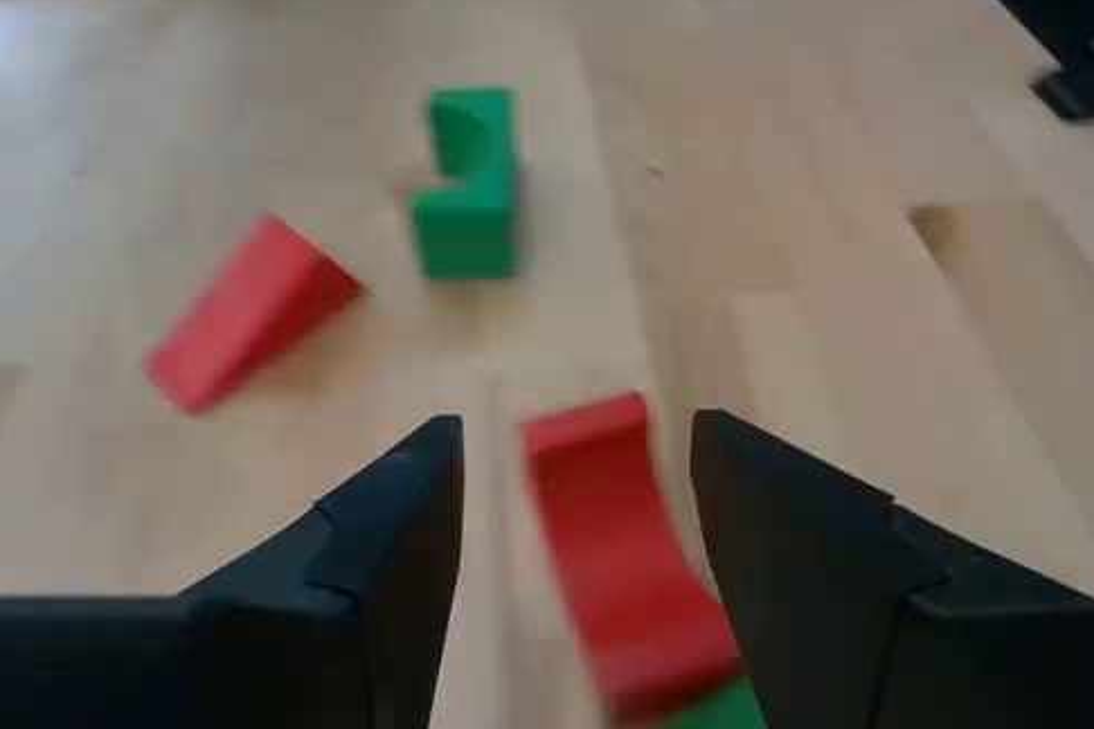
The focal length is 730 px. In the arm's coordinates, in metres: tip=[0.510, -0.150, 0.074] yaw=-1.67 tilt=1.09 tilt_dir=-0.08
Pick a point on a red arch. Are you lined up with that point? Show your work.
Red arch: at (613, 545)
Where the gripper would land, going straight down: (566, 616)
Offset right in the image ≈ 0.012 m
Offset up in the image ≈ 0.015 m
Image right, in the arm's axes = (cos(yaw), sin(yaw)) = (cos(-1.67), sin(-1.67)) = (-0.099, -0.995)
Image up, in the arm's axes = (-sin(yaw), cos(yaw)) = (0.995, -0.099)
Move = offset right · image right + offset up · image up = 0.012 · (-0.099, -0.995) + 0.015 · (0.995, -0.099) = (0.014, -0.013) m
Goal = tip + move = (0.510, -0.150) + (0.014, -0.013) = (0.524, -0.163) m
Length of the move = √(0.014² + (-0.013)²) = 0.019 m
Lined up (within 0.02 m)? 0.019 < 0.02, so yes
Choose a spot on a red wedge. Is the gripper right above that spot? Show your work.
Red wedge: at (250, 311)
Where the gripper would land, going straight down: (566, 616)
Offset right in the image ≈ -0.087 m
Offset up in the image ≈ 0.086 m
Image right, in the arm's axes = (cos(yaw), sin(yaw)) = (cos(-1.67), sin(-1.67)) = (-0.099, -0.995)
Image up, in the arm's axes = (-sin(yaw), cos(yaw)) = (0.995, -0.099)
Move = offset right · image right + offset up · image up = -0.087 · (-0.099, -0.995) + 0.086 · (0.995, -0.099) = (0.094, 0.078) m
Goal = tip + move = (0.510, -0.150) + (0.094, 0.078) = (0.604, -0.072) m
Length of the move = √(0.094² + 0.078²) = 0.122 m
Lined up (within 0.02 m)? 0.122 ≥ 0.02, so no
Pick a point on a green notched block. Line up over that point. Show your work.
Green notched block: at (467, 185)
Where the gripper would land, going straight down: (566, 616)
Offset right in the image ≈ -0.024 m
Offset up in the image ≈ 0.118 m
Image right, in the arm's axes = (cos(yaw), sin(yaw)) = (cos(-1.67), sin(-1.67)) = (-0.099, -0.995)
Image up, in the arm's axes = (-sin(yaw), cos(yaw)) = (0.995, -0.099)
Move = offset right · image right + offset up · image up = -0.024 · (-0.099, -0.995) + 0.118 · (0.995, -0.099) = (0.120, 0.012) m
Goal = tip + move = (0.510, -0.150) + (0.120, 0.012) = (0.630, -0.138) m
Length of the move = √(0.120² + 0.012²) = 0.121 m
Lined up before moving (within 0.02 m)? 0.121 ≥ 0.02, so no
